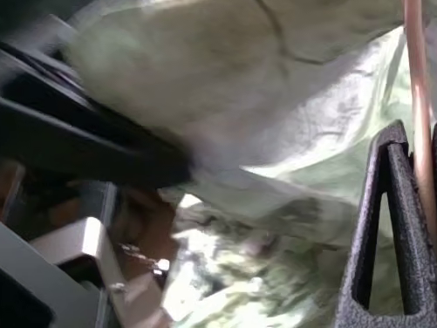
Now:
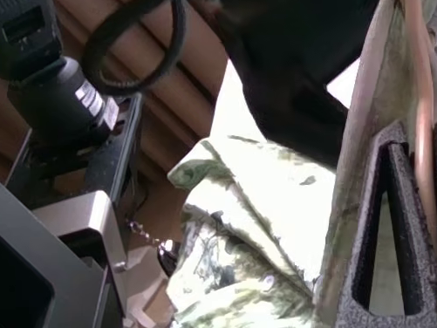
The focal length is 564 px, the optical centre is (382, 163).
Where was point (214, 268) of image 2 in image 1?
[204, 277]
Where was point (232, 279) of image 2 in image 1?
[222, 285]
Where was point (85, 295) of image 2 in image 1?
[84, 317]
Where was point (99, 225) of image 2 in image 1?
[94, 250]
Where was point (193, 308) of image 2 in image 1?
[188, 317]
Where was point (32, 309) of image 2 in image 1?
out of view
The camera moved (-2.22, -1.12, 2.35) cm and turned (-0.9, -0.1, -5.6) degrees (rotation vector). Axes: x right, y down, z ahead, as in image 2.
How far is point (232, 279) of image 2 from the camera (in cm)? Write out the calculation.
In image 1: (222, 285)
Lens distortion: small
Without the rotation = (222, 285) rotated by (0.9, 0.1, 5.6) degrees = (213, 260)
Parallax in x = 213 - 232 = -19 px
Pixels from centre = 213 - 382 = -169 px
Depth = (focal length · move right - pixels from centre · move ahead) / parallax = (564 · (-2.22) - (-169) · 2.35) / (-19) = (-1252.08 - (-397.15)) / (-19) = -854.93 / (-19) = 45.0 cm
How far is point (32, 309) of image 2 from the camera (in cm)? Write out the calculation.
In image 1: out of view, so can't triangulate
Estimated depth ≈ 45.1 cm
